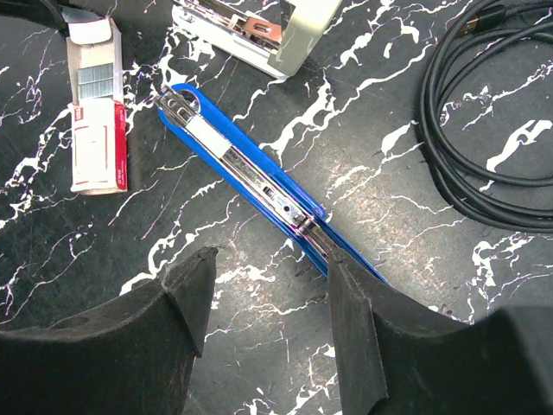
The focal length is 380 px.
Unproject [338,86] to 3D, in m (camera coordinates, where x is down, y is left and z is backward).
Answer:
(-0.089, -0.045, -0.273)

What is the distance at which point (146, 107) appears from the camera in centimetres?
29.6

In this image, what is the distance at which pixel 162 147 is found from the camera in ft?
0.960

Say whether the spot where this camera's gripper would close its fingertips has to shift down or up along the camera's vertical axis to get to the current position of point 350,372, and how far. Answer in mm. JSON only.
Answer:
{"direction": "down", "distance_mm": 23}

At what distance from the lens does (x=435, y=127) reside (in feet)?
0.800

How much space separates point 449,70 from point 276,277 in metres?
0.193

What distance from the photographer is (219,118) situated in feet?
0.908

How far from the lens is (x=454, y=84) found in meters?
0.256

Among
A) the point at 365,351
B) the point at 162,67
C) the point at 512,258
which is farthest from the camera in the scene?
the point at 162,67

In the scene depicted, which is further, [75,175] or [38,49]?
[38,49]

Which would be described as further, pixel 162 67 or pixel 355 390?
pixel 162 67

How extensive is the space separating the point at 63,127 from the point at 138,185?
8.1cm

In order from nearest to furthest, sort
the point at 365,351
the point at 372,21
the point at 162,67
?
the point at 365,351 < the point at 372,21 < the point at 162,67

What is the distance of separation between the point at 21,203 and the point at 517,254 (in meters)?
0.380

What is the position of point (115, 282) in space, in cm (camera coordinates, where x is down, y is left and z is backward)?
(5.8, 12.6, -29.5)

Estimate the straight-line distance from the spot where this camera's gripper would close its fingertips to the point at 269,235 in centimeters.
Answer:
12.8

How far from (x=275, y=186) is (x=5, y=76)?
25.2 centimetres

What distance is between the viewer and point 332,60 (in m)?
0.274

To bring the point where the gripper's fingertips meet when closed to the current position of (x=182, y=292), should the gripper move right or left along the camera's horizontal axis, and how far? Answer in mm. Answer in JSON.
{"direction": "left", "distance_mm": 23}

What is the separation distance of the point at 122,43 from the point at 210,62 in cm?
7.5

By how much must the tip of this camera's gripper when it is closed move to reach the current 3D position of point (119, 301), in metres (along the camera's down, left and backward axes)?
(0.004, 0.036, 0.056)

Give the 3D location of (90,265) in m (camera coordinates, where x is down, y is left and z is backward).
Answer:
(0.046, 0.147, -0.299)

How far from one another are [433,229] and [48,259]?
29.8cm

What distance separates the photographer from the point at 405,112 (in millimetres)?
265

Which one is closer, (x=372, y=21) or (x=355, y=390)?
(x=355, y=390)

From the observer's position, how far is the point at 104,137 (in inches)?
10.88

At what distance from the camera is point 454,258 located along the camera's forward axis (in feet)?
0.840
